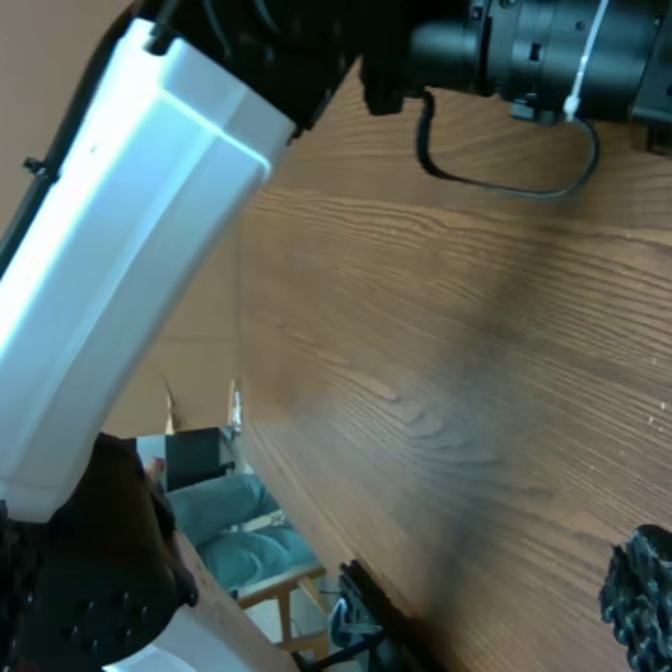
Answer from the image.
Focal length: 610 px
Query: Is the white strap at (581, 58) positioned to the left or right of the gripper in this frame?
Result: right
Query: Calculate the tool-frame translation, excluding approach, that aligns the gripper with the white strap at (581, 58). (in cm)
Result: right: 7.9, up: 7.1
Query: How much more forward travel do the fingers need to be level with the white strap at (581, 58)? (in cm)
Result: 14.7
